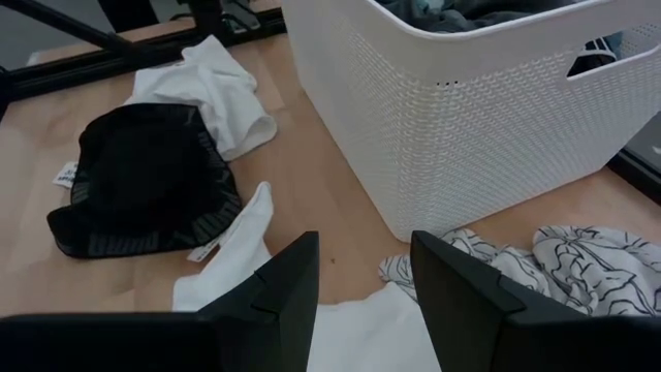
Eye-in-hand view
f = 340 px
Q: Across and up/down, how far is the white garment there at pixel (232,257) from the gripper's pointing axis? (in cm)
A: 9.9 centimeters to the left and 10.1 centimeters down
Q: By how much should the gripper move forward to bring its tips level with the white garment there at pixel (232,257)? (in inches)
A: 6.0 inches
